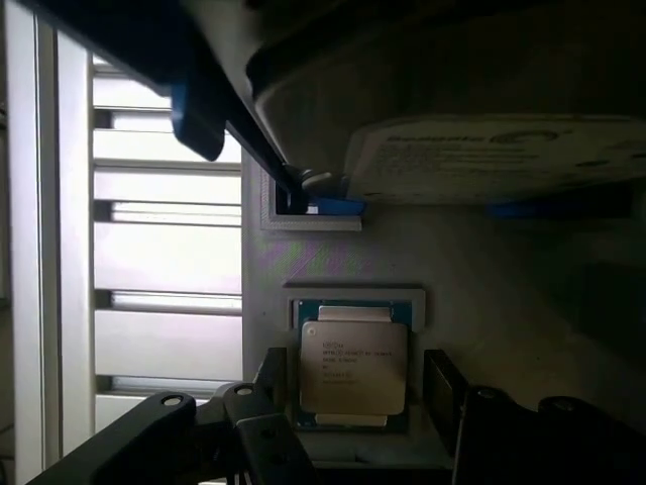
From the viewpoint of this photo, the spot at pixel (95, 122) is 174 millimetres away.
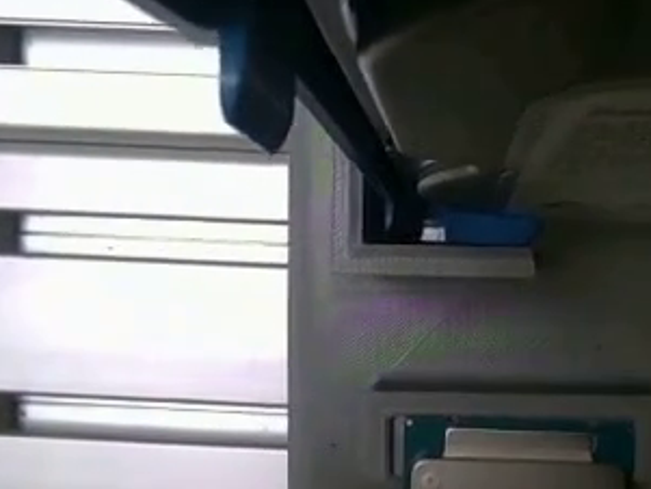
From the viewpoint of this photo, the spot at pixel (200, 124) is 190 millimetres away.
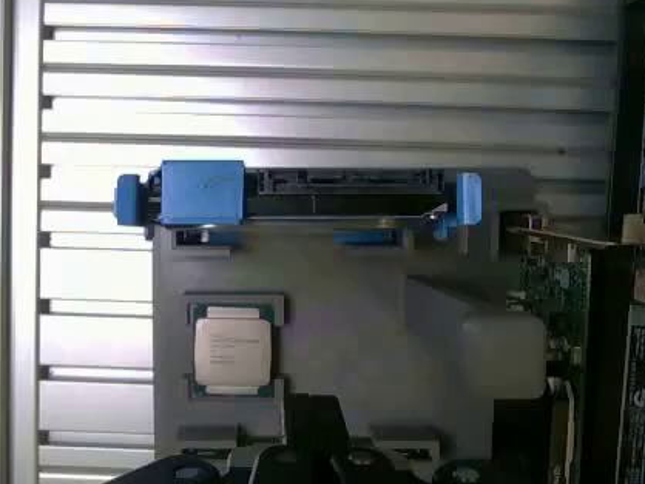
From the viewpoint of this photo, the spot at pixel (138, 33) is 342 millimetres away.
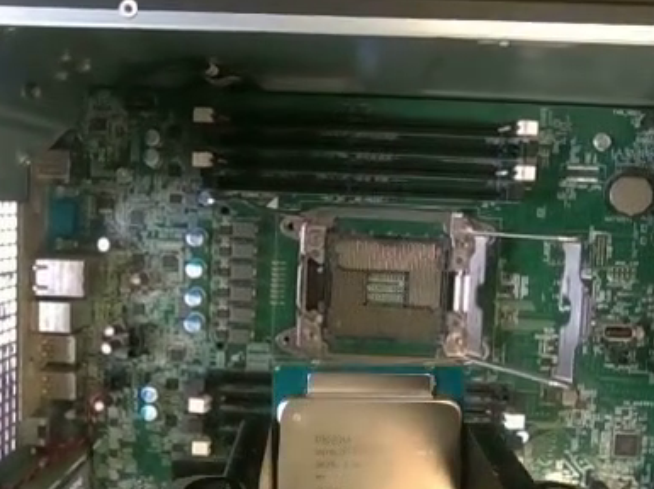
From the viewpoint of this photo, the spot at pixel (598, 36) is 171 millimetres away.
